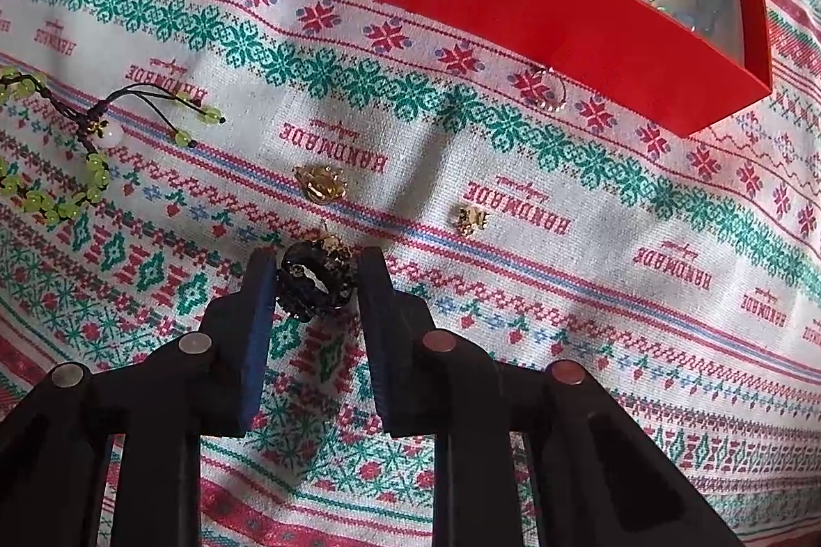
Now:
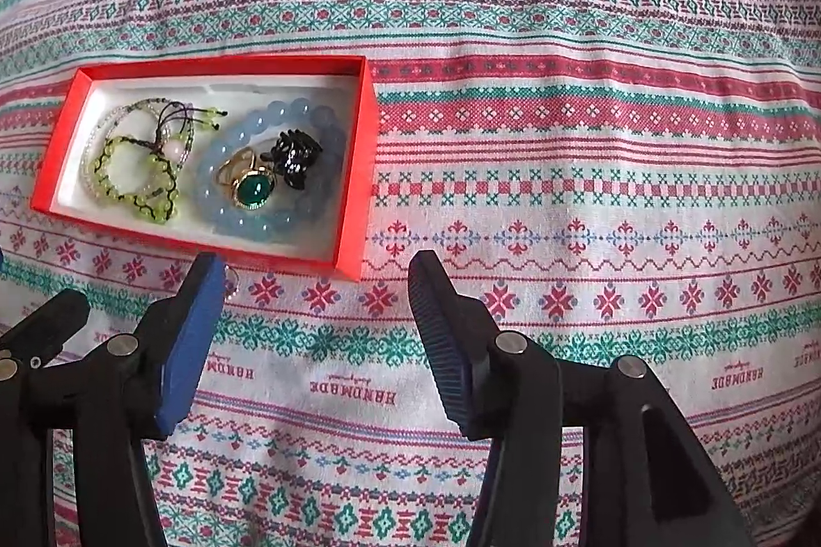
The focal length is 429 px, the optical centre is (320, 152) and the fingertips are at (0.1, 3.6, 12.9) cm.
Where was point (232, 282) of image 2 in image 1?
[560, 92]
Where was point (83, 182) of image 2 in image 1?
out of view
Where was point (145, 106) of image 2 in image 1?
out of view
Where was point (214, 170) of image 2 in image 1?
out of view
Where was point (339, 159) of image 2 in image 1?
out of view
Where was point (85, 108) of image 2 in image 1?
out of view
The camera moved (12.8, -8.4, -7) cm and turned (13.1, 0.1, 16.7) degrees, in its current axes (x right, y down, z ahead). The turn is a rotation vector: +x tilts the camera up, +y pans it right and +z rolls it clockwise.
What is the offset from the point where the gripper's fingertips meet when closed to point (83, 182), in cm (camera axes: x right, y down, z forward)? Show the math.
Match in image 1: out of view, so can't triangulate
Depth by eye ≈ 22.2 cm
Right of the camera ≈ -13.8 cm
Down from the camera ≈ 1.8 cm
Offset = (right, down, depth) - fingertips = (-13.8, 1.8, 22.2) - (0.1, 3.6, 12.9) = (-13.9, -1.8, 9.3) cm
Between the fingers? no
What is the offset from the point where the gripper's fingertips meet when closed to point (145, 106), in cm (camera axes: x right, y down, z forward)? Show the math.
Match in image 1: out of view, so can't triangulate
Depth by eye ≈ 22.6 cm
Right of the camera ≈ -9.8 cm
Down from the camera ≈ -2.6 cm
Offset = (right, down, depth) - fingertips = (-9.8, -2.6, 22.6) - (0.1, 3.6, 12.9) = (-9.9, -6.2, 9.7) cm
Between the fingers? no
